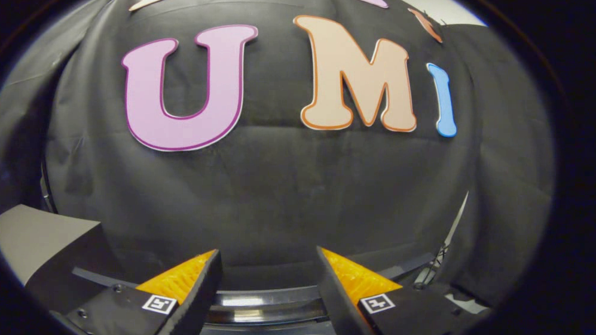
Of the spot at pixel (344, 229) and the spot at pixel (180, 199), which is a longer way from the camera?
the spot at pixel (344, 229)
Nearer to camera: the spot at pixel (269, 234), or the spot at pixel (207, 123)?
the spot at pixel (207, 123)
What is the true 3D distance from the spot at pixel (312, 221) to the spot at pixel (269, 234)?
approximately 4 inches
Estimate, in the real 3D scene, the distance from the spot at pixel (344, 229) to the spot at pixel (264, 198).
approximately 8 inches
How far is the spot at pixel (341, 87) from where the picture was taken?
approximately 14 inches
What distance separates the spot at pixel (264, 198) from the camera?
approximately 15 inches
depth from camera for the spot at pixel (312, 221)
approximately 16 inches
